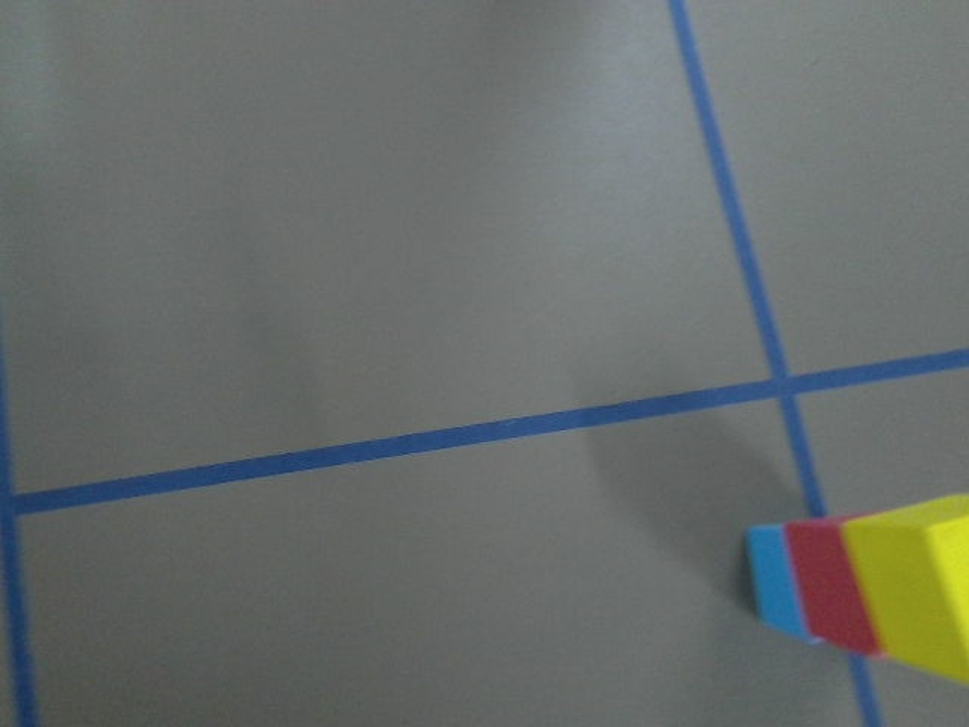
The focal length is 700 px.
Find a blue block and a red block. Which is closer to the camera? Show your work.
Blue block: at (775, 583), depth ≈ 32.4 cm
Red block: at (836, 612), depth ≈ 28.2 cm
Comparison: 28.2 < 32.4
Closer: red block
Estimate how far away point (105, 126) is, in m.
0.371
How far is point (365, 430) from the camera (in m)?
0.353
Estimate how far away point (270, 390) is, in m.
0.353
